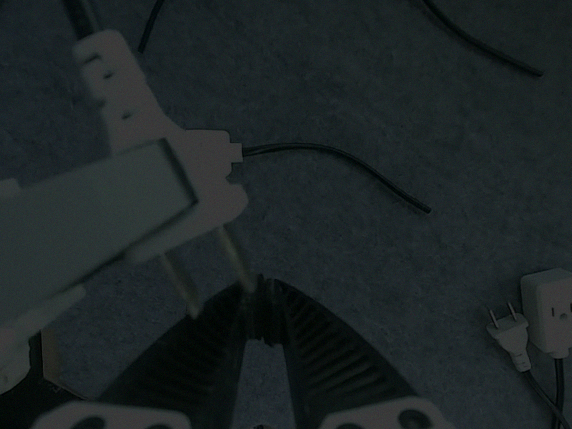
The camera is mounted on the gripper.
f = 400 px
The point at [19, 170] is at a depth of 25.0 cm.
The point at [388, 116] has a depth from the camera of 25.3 cm.
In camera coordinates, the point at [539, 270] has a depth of 26.8 cm.
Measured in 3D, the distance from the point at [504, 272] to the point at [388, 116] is 12.8 cm.
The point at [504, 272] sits 26.7 cm from the camera.
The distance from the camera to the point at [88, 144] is 24.9 cm.
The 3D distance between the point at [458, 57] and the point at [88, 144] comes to 23.5 cm.
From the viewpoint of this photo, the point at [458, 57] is 25.0 cm away.
